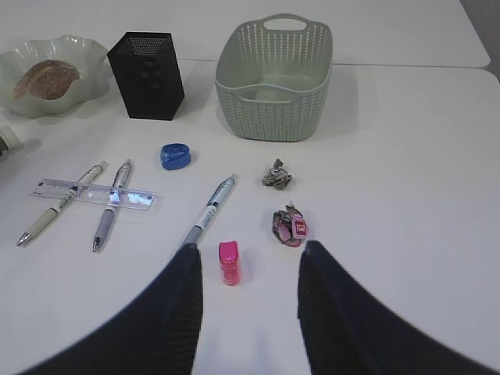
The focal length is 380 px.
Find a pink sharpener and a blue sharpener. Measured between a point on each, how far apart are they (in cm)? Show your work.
Pink sharpener: at (230, 261), depth ~ 36.9 cm
Blue sharpener: at (176, 155), depth ~ 51.0 cm
Offset across the image ~ 13.4 cm
Depth offset = 51.0 - 36.9 = 14.1 cm
Straight-line distance = sqrt(offset across the image**2 + depth offset**2) = sqrt(13.4**2 + 14.1**2) = 19.5 cm
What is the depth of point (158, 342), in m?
0.069
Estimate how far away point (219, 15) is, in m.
0.876
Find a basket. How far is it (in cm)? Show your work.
Location: (273, 110)
Opposite edges: (216, 67), (327, 87)
Span in the image = sqrt((327 - 216)**2 + (87 - 67)**2) = 113 px
Actual span ~ 16.1 cm
Distance from the camera = focal length * actual span / span in the image = 380 * 16.1 / 113 = 54.1 cm
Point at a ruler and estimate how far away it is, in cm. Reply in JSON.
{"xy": [94, 193], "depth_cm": 48.5}
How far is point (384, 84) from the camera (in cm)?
63.6
